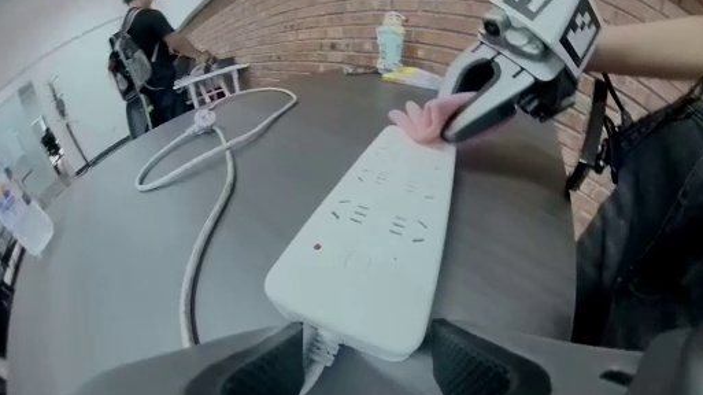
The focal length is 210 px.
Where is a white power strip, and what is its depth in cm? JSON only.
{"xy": [359, 269], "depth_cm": 10.6}
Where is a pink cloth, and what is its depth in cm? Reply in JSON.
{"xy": [424, 124], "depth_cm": 19.4}
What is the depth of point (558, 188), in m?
0.214
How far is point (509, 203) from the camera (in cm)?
18.9
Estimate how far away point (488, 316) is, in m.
0.116
